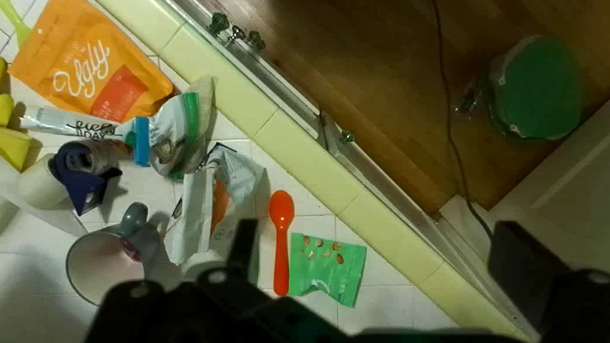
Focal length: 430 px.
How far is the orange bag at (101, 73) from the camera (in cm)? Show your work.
Real size: about 18.1 cm
Endpoints: (34, 27), (155, 111)
Size in pixels = sqrt((155 - 34)^2 + (111 - 27)^2) = 147 px
Distance from the camera = focal length * real size / size in pixels = 430 * 18.1 / 147 = 52.9 cm
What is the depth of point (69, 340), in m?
0.674
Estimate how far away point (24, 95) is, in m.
0.549
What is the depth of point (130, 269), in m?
0.563
